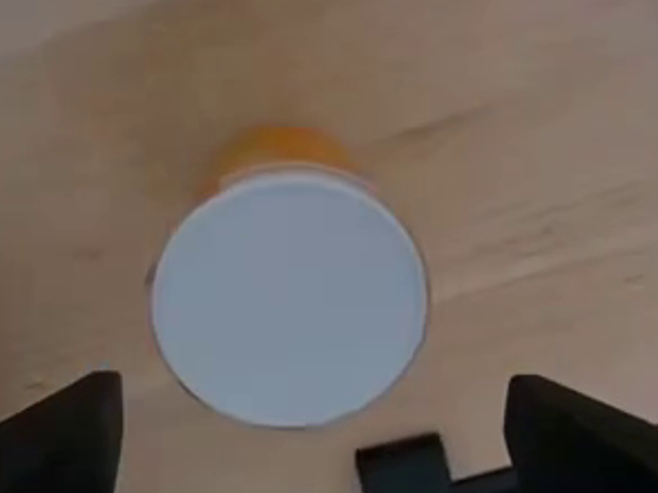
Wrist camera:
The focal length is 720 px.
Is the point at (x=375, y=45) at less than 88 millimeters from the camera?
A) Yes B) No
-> B
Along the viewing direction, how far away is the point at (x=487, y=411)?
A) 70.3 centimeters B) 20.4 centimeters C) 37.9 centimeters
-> B
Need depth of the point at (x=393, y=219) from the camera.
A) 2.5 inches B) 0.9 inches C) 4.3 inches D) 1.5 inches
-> C
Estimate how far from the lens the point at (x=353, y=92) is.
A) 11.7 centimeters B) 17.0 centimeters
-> B
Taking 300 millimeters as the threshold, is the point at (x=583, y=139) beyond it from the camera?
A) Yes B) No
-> B
